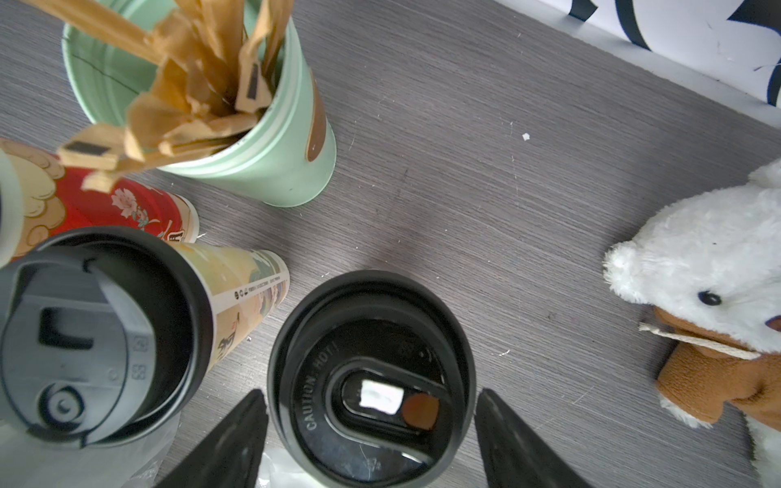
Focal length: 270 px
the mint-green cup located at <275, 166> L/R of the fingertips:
left
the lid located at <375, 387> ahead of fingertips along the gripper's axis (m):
0.009
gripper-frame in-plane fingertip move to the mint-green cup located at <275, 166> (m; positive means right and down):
[-0.062, -0.054]
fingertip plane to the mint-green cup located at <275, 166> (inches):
4.1
